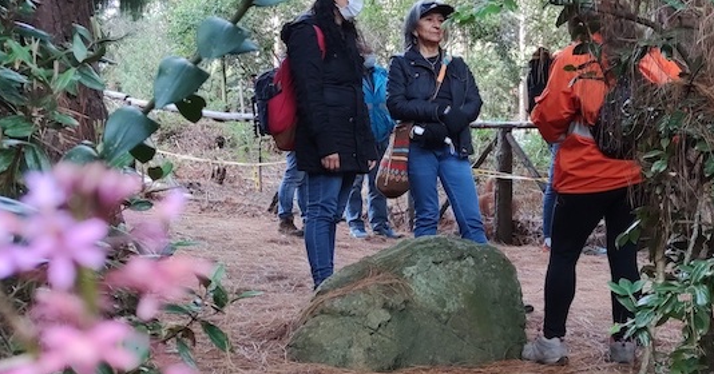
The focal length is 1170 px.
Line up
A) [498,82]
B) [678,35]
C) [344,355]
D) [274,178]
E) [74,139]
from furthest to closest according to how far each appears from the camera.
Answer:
1. [498,82]
2. [274,178]
3. [344,355]
4. [678,35]
5. [74,139]

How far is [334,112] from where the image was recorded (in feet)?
17.6

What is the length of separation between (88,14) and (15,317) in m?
3.08

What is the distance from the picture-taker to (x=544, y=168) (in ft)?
41.8

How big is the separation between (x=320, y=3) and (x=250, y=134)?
944 centimetres

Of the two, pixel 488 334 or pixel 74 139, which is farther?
pixel 488 334

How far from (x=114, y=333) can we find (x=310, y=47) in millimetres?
4840

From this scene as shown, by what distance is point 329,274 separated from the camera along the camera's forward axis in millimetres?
5535

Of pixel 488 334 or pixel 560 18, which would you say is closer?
pixel 560 18

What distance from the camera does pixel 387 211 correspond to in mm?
9589

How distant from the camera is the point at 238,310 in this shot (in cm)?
578

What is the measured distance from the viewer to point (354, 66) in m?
5.41

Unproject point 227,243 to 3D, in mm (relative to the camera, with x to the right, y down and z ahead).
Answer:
(-938, 414, 8502)

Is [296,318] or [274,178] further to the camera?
[274,178]

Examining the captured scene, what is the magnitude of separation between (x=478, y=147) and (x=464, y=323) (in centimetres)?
920

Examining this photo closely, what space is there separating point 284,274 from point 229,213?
13.5ft

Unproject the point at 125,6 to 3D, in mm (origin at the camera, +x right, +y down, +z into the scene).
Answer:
(-1110, -865, 5623)

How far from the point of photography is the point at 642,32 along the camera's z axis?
3.46 metres

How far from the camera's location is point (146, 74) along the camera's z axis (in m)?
20.9

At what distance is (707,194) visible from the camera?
3332mm

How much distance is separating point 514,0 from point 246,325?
8.76ft

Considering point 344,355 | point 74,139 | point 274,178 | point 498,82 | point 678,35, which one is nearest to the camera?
point 74,139

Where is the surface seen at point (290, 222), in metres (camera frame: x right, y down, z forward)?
(-0.52, 0.28, 9.28)
